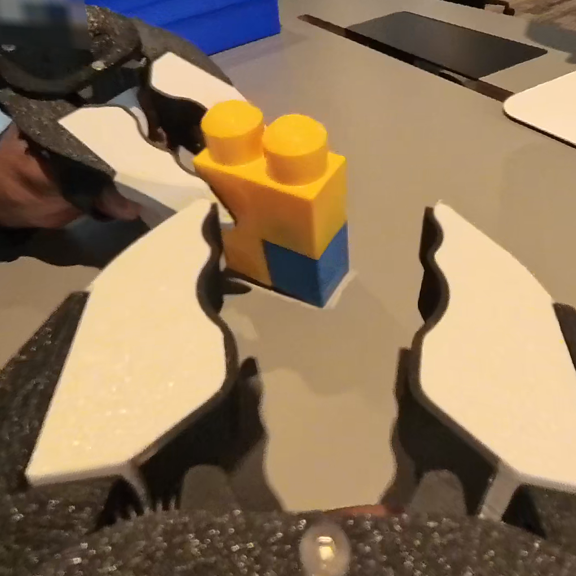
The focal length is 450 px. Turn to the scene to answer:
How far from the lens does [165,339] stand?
3.23 inches

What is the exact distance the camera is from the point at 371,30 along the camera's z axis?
1.781ft

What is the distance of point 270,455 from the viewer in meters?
0.191

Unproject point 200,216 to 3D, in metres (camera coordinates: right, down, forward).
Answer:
(-0.021, -0.019, 0.112)

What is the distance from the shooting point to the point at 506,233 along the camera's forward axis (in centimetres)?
24.8

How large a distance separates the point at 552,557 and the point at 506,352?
0.033 metres

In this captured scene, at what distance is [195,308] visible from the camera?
88mm

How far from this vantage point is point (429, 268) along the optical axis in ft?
0.319

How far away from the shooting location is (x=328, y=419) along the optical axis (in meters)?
0.196

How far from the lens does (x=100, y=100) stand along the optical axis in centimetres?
23.2

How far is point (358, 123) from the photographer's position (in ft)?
1.221

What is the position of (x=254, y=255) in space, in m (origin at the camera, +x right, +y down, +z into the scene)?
(-0.016, -0.019, 0.234)

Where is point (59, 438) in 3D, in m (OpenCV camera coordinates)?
(-0.031, 0.020, 0.069)
